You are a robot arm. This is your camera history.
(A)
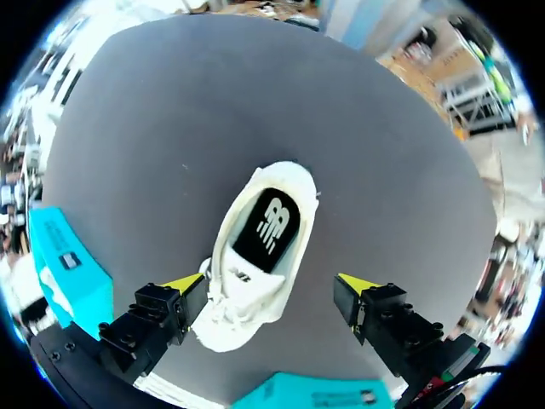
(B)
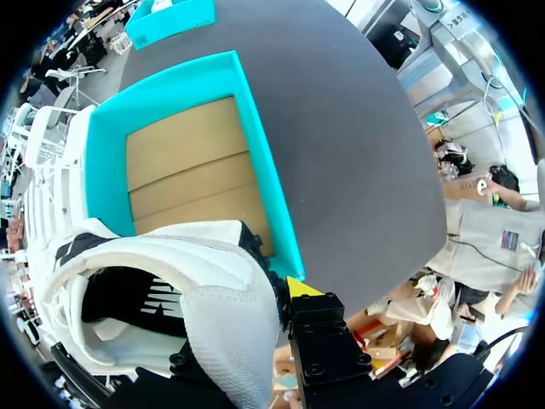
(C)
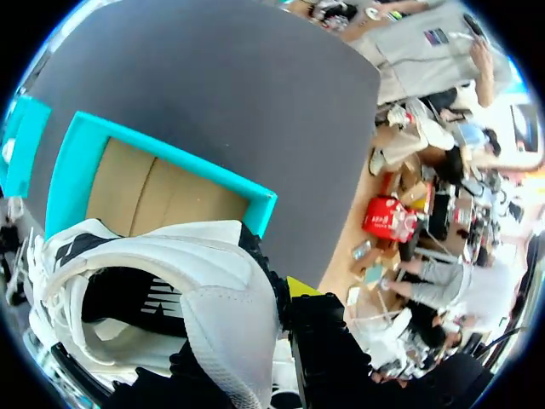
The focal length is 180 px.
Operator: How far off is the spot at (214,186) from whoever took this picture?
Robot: approx. 13.0 in
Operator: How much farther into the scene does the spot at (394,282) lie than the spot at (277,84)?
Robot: approx. 39.8 in
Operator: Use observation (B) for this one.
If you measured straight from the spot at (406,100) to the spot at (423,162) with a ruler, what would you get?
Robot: approx. 9.7 in
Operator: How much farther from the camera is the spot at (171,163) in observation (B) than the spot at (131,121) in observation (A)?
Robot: 3.4 in
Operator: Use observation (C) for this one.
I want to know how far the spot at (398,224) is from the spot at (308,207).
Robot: approx. 49.2 in
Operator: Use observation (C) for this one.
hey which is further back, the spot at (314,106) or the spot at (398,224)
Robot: the spot at (398,224)
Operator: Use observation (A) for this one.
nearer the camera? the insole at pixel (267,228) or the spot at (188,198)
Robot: the insole at pixel (267,228)
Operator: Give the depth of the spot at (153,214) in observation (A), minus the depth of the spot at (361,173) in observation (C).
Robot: -7.4 in
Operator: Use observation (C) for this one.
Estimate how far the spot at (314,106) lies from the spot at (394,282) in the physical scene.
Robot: approx. 70.1 in
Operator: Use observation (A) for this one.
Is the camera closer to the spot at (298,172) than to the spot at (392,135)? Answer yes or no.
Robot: yes
